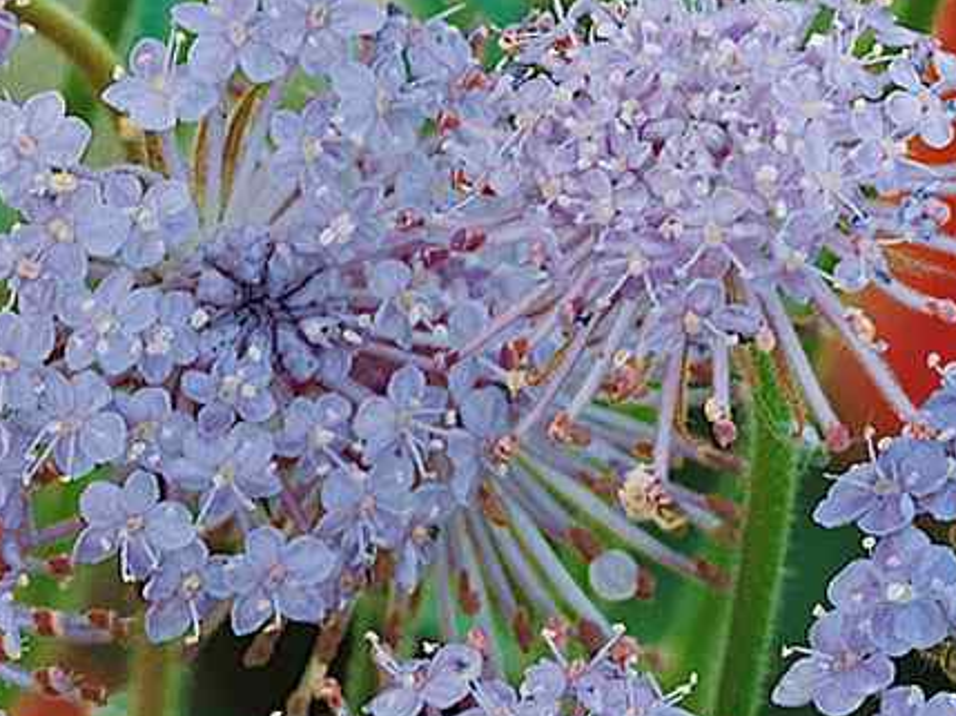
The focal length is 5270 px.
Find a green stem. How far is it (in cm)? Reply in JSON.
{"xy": [758, 556], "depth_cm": 39.5}
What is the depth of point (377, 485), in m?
0.39
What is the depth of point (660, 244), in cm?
38.3
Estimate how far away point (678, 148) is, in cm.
38.6
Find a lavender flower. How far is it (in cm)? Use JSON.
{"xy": [290, 335], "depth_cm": 39.3}
